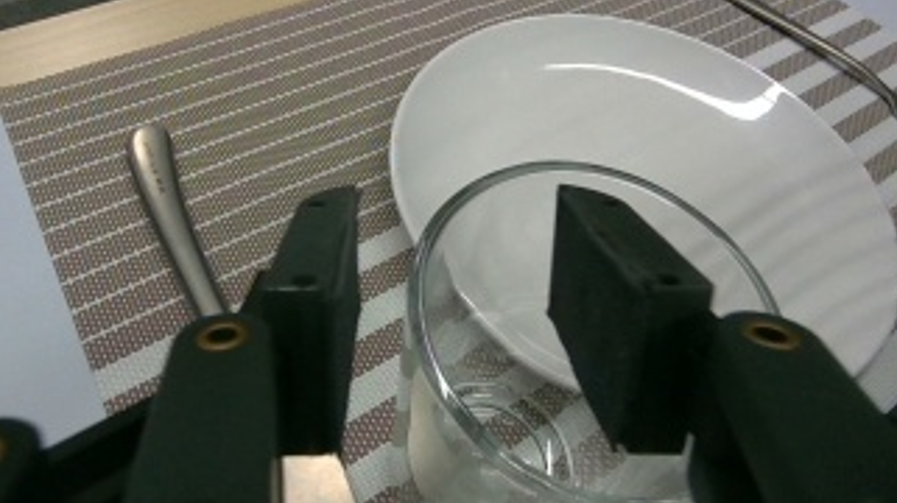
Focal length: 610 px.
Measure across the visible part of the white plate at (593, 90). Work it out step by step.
Physical size ≈ 20.2 cm
Edges: (406, 93), (895, 242)
Size in the image = √((895 - 406)² + (242 - 93)²) = 511 px
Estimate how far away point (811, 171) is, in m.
0.263
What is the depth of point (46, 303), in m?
0.208
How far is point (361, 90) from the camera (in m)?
0.286
